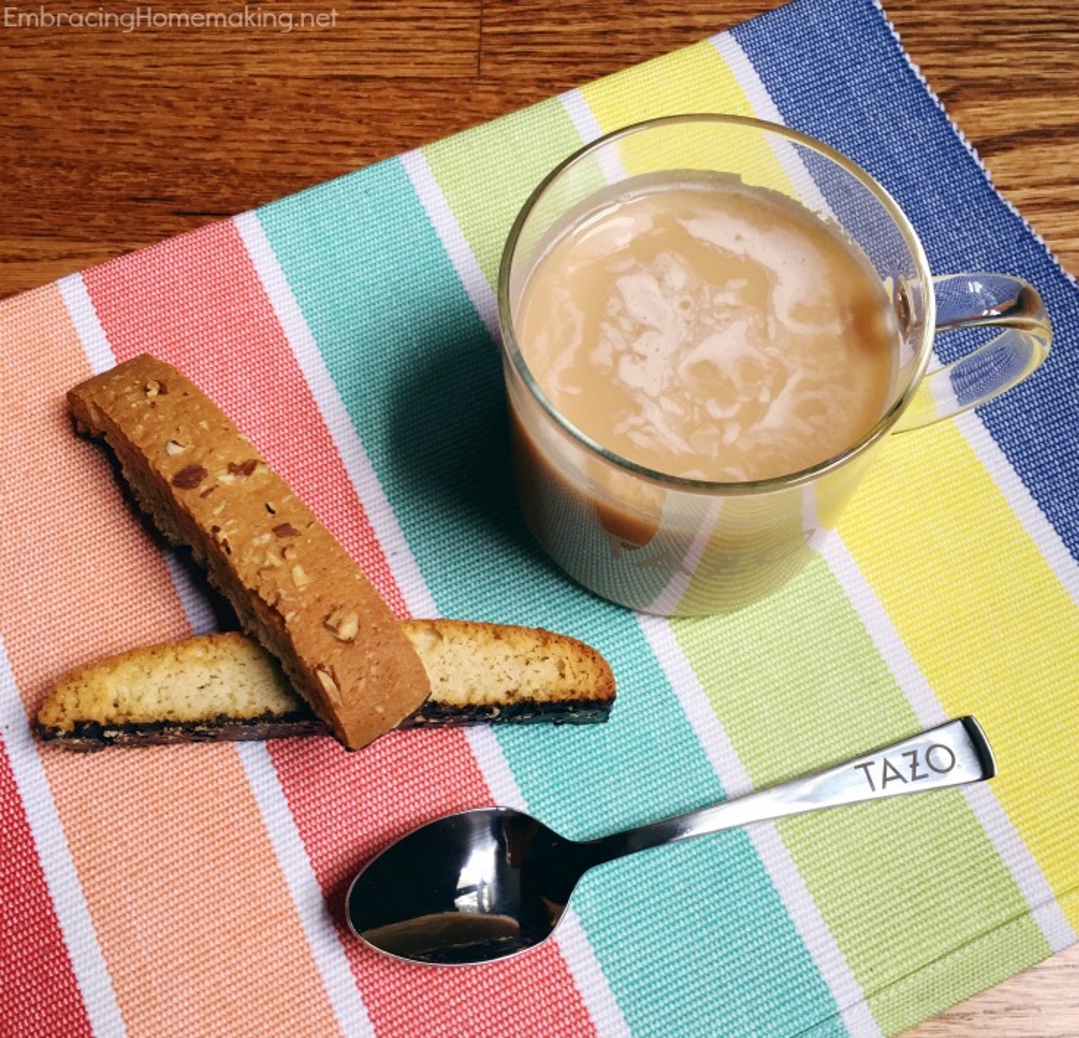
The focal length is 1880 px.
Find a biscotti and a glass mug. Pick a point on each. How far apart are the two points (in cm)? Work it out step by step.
Biscotti: pixel (273, 708), depth: about 38.7 cm
Glass mug: pixel (753, 516), depth: about 35.7 cm
Offset in the image plane: about 10.3 cm
Depth offset = 38.7 - 35.7 = 3.0 cm
Straight-line distance = sqrt(offset in the image plane^2 + depth offset^2) = sqrt(10.3^2 + 3.0^2) = 10.7 cm
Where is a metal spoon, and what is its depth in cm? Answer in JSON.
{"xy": [540, 866], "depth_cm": 38.8}
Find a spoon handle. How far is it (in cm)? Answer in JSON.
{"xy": [833, 787], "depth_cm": 39.4}
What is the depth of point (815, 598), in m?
0.414
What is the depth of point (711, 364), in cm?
36.8
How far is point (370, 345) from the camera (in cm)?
42.8
